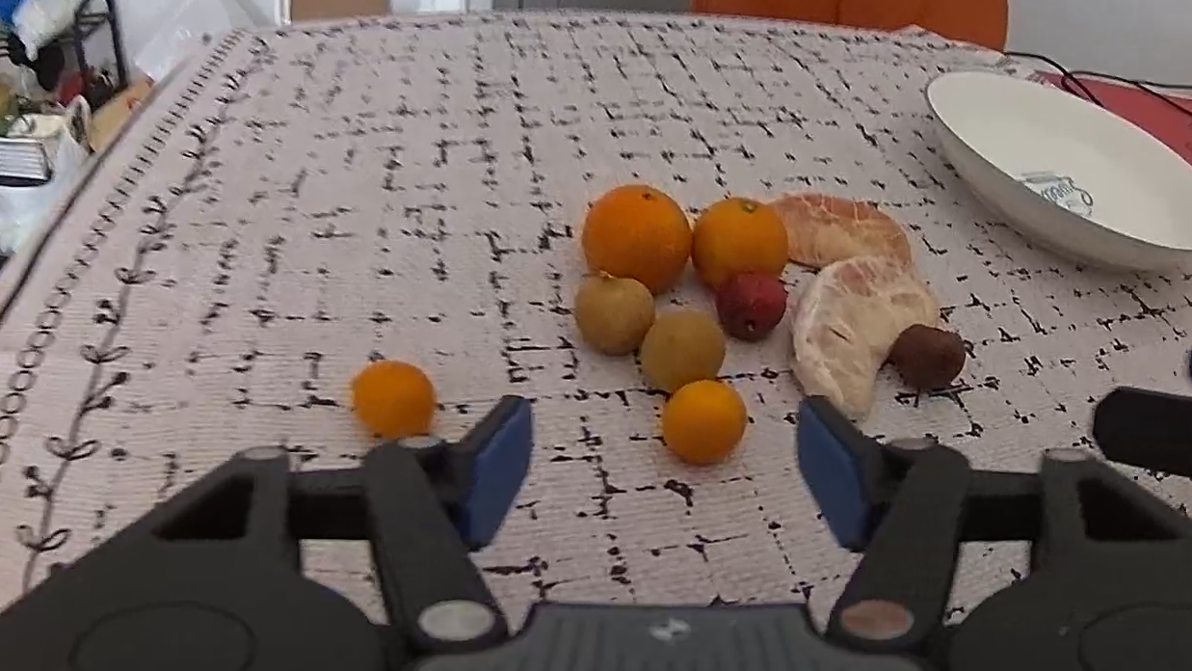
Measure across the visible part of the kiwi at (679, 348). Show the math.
True span ≈ 2.8 cm
Edges: (640, 362), (723, 333)
Apparent span = sqrt((723 - 640)^2 + (362 - 333)^2) = 88 px
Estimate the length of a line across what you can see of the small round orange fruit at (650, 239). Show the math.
True span ≈ 4.1 cm
Edges: (585, 215), (689, 254)
Apparent span = sqrt((689 - 585)^2 + (254 - 215)^2) = 111 px
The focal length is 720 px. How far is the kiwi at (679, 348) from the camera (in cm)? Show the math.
Depth = focal length * true span / apparent span = 720 * 2.8 / 88 = 22.9 cm
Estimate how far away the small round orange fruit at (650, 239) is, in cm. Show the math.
Depth = focal length * true span / apparent span = 720 * 4.1 / 111 = 26.6 cm
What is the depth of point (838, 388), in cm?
22.7
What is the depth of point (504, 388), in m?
0.225
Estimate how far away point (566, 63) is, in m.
0.447
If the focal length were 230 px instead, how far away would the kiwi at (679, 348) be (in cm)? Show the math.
Depth = focal length * true span / apparent span = 230 * 2.8 / 88 = 7.3 cm
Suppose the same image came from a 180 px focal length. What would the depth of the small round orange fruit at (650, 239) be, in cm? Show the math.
Depth = focal length * true span / apparent span = 180 * 4.1 / 111 = 6.6 cm
